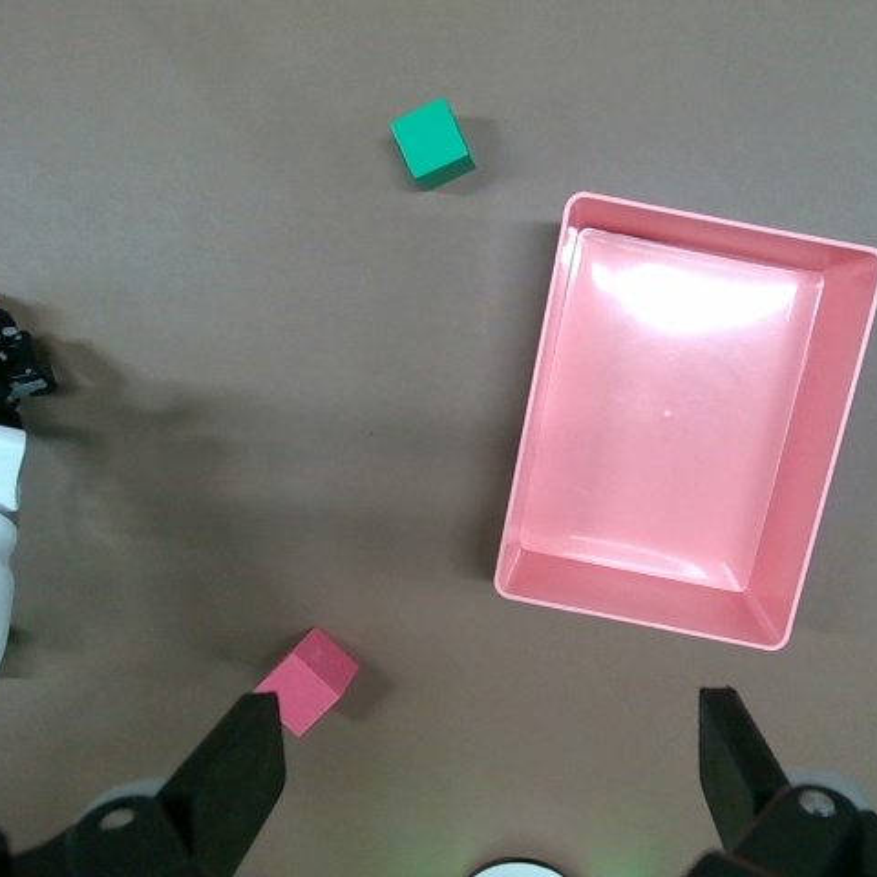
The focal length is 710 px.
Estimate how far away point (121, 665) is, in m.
0.714
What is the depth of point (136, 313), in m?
0.652
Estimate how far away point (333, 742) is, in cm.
71.4
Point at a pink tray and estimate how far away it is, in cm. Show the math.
Position in the image: (702, 348)
Edges: (650, 624), (728, 222)
Span in the image = √((728 − 650)² + (624 − 222)²) = 409 px
Actual span ≈ 32.6 cm
Distance from the camera = focal length × actual span / span in the image = 710 × 32.6 / 409 = 56.6 cm
